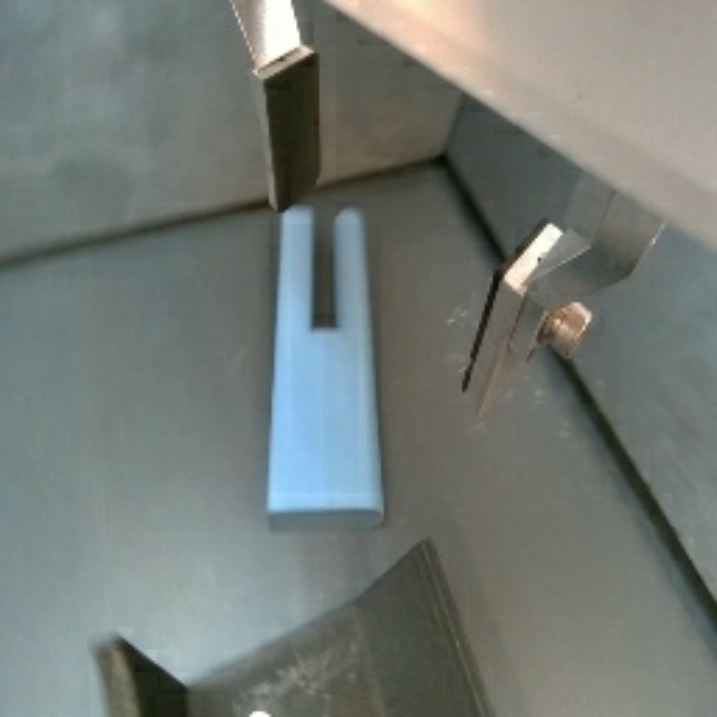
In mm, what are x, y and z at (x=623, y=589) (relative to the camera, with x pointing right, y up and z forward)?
(126, -79, 200)

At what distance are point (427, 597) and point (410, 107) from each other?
0.259 meters

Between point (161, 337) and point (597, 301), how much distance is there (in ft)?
0.815

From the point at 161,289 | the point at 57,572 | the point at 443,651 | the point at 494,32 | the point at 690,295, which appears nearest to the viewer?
the point at 494,32

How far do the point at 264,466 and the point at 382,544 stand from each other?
0.211 feet

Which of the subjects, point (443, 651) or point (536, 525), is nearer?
point (443, 651)

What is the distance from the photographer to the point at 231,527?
20.4 cm

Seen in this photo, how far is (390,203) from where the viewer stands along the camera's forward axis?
0.316m

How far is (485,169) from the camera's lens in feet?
1.011

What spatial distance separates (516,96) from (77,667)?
8.35 inches

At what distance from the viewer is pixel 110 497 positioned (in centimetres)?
20.7

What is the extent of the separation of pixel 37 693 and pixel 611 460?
27.4 centimetres

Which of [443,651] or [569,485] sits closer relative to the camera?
[443,651]

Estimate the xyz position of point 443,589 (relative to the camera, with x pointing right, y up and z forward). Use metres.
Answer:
(0.034, -0.063, 0.161)

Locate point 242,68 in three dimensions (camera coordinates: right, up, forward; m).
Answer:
(-0.070, 0.143, 0.284)

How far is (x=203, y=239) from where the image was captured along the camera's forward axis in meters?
0.289

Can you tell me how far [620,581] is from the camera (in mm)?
202

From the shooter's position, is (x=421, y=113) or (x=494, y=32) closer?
(x=494, y=32)

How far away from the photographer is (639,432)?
22.0 centimetres

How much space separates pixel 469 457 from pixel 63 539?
19.6 cm

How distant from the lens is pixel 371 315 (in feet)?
0.858

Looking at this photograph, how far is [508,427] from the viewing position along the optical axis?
0.236 meters

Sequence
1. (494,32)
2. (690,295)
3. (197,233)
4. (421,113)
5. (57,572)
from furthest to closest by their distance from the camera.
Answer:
(421,113), (197,233), (690,295), (57,572), (494,32)
